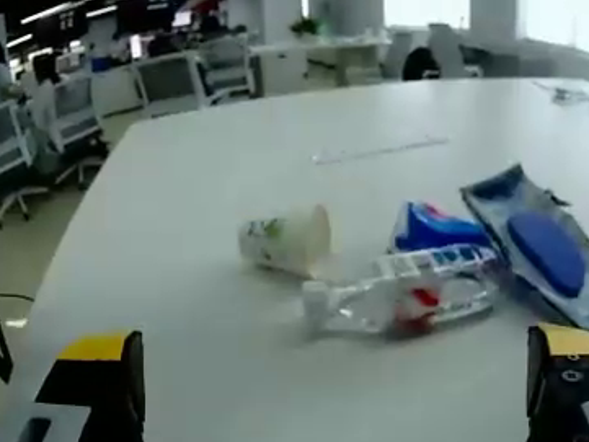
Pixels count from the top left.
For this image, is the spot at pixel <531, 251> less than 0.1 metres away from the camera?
no
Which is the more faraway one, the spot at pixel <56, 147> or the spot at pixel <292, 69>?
the spot at pixel <292, 69>
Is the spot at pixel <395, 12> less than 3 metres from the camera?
no
